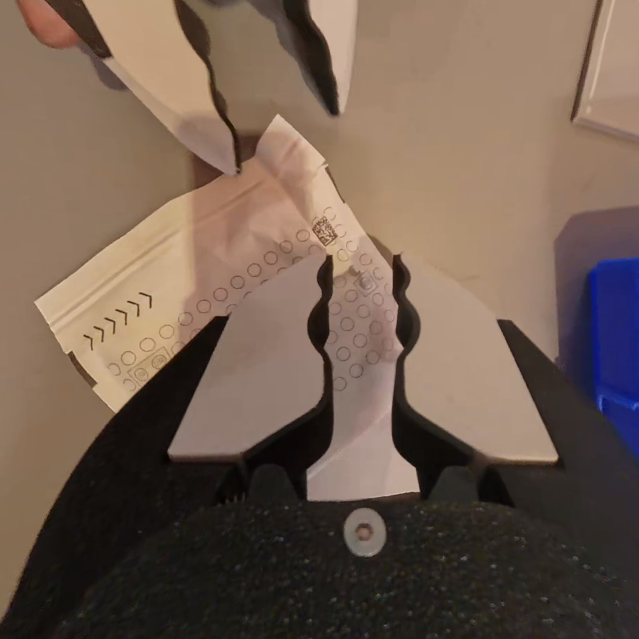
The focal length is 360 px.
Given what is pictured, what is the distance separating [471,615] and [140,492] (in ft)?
0.17

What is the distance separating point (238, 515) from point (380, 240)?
14.4cm

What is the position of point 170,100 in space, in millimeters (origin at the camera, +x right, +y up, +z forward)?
(-46, 70, 114)

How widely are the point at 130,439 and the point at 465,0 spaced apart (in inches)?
8.68

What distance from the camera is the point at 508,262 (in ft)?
0.59

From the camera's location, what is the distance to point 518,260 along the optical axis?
179 millimetres

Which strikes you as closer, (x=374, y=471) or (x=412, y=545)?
(x=412, y=545)

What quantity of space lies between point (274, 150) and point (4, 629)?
0.16m

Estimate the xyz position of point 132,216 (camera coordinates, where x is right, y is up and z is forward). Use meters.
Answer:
(-0.082, 0.048, 0.171)

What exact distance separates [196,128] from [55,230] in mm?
90

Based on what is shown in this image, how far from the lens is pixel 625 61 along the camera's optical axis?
6.15 inches

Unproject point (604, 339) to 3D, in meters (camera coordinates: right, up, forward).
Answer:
(0.137, -0.009, 0.158)

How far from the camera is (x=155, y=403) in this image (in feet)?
0.26

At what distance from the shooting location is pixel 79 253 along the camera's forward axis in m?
0.17

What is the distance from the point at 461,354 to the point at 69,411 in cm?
18.3

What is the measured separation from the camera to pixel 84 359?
18.3cm

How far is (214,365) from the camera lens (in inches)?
3.34

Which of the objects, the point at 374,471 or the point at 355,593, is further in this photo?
the point at 374,471

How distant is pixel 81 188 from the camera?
0.17 metres

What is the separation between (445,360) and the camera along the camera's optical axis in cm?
8.0
